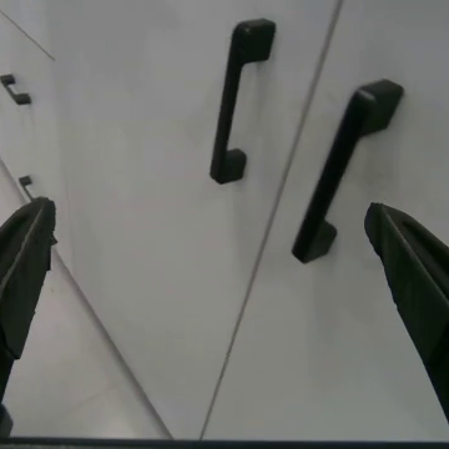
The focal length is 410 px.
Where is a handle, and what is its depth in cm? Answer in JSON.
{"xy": [374, 100], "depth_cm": 17.5}
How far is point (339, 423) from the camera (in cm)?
28.0
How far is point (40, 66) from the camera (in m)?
0.578
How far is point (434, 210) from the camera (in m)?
0.183
